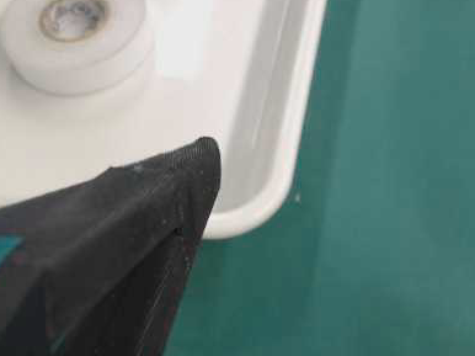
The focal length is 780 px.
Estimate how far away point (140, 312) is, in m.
0.131
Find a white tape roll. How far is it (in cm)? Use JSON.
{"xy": [74, 33], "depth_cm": 41.7}
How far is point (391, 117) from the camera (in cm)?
41.0
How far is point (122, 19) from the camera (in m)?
0.416
